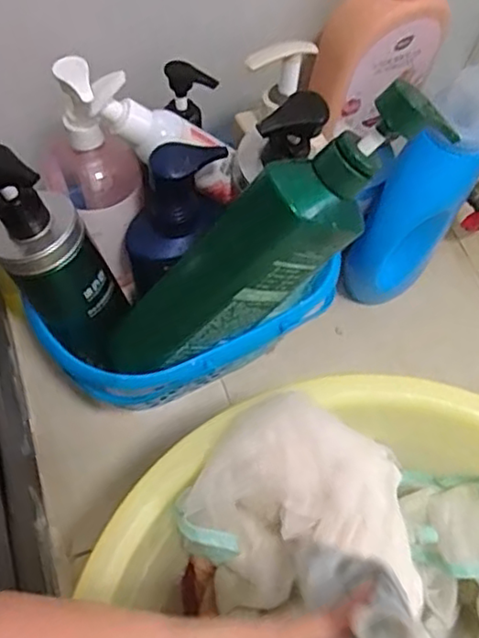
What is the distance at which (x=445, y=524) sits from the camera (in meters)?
0.462

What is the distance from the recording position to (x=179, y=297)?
0.455 meters

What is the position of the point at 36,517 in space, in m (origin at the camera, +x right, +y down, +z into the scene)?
(-0.165, 0.161, 0.523)

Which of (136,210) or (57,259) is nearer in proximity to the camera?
(57,259)

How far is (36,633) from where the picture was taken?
26.5 centimetres

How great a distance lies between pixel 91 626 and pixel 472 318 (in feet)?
1.722

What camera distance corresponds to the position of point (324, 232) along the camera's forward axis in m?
0.402

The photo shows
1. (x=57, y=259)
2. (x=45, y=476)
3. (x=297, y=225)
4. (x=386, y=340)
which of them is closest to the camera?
(x=297, y=225)

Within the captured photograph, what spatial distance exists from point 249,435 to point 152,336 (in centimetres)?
11.5

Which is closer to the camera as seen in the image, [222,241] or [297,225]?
[297,225]

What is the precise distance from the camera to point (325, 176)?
0.390 metres

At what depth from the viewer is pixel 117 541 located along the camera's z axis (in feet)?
1.271

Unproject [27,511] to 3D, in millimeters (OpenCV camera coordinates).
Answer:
(-174, 158, 530)

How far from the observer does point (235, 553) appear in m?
0.417

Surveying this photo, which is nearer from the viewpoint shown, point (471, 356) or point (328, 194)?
point (328, 194)

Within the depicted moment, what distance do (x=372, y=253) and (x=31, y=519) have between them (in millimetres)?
363

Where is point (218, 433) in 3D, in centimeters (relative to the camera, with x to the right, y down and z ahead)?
(-1.4, 7.2, 41.1)

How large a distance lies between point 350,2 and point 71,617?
1.451ft

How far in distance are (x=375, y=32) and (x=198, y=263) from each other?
0.215 m

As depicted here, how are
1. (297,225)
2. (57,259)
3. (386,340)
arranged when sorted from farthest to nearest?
(386,340)
(57,259)
(297,225)

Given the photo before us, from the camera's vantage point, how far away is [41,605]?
0.900ft

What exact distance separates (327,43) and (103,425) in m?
0.365

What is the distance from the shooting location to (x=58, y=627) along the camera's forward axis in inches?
10.63
